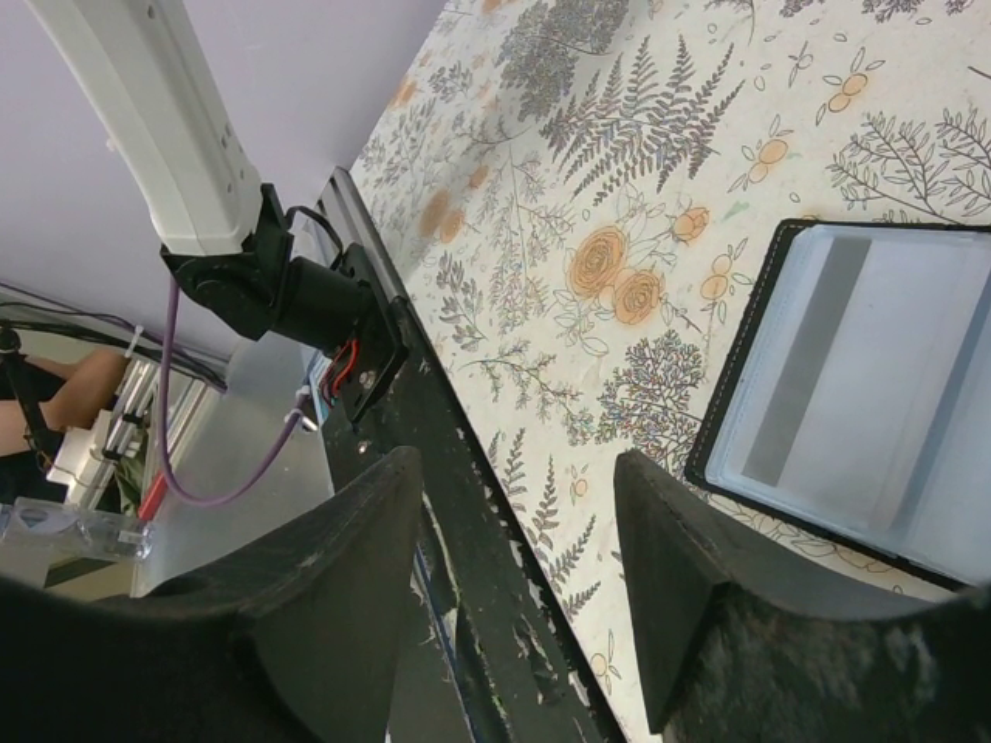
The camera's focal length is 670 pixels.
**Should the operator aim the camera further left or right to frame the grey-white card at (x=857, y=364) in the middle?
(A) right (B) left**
(A) right

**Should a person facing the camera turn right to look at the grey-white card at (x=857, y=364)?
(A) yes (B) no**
(B) no

